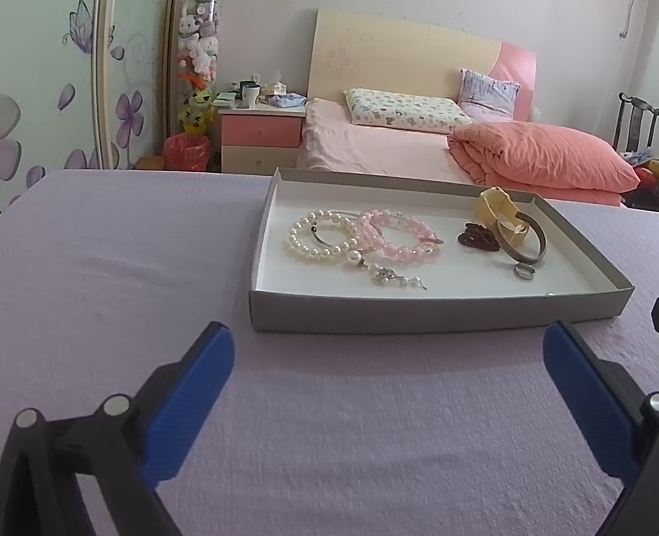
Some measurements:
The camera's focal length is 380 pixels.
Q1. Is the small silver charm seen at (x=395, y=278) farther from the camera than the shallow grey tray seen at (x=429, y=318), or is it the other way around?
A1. small silver charm

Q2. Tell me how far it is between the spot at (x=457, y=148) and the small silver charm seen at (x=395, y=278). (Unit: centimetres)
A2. 139.7

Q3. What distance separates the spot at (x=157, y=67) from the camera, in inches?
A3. 68.3

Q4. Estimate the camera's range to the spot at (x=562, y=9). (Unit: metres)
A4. 1.779

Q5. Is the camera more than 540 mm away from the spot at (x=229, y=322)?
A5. nope

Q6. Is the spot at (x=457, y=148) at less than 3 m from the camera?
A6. yep

